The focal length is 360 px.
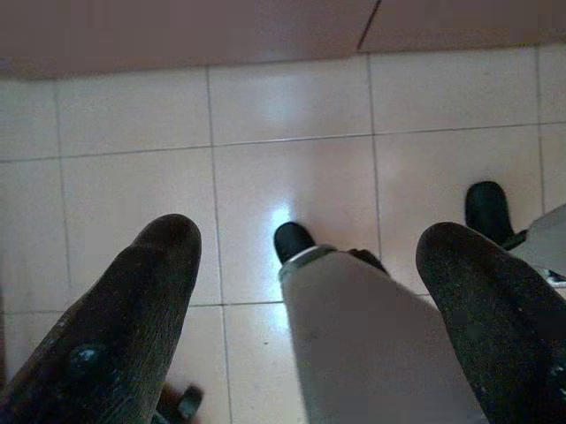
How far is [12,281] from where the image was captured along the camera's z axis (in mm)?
663

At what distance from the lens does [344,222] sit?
2.114 feet

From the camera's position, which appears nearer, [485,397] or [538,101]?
[485,397]

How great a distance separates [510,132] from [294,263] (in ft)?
1.65

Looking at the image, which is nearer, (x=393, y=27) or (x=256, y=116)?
(x=393, y=27)

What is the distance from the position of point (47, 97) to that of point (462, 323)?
77.0 cm

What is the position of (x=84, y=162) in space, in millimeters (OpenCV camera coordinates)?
(-372, -91, 643)

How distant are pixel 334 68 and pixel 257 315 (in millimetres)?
463

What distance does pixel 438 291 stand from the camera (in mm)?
93

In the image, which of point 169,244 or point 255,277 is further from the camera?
point 255,277

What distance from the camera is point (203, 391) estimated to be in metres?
0.66

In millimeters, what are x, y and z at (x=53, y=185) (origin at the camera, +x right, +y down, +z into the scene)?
(-433, -47, 649)

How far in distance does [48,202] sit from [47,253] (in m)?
0.09

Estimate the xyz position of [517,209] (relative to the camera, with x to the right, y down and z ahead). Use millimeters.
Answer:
(410, -3, 625)

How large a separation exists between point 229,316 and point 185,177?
26.5 cm

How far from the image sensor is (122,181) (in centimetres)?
64.3

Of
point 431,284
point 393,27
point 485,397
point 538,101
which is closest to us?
point 485,397

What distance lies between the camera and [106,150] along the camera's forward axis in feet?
2.10

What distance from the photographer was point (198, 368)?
25.76 inches

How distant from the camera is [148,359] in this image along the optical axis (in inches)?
2.59

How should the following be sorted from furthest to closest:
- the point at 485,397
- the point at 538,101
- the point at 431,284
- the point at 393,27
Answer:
the point at 538,101 → the point at 393,27 → the point at 431,284 → the point at 485,397

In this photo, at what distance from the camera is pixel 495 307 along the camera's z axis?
0.225 feet

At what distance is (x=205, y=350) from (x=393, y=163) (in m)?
0.48
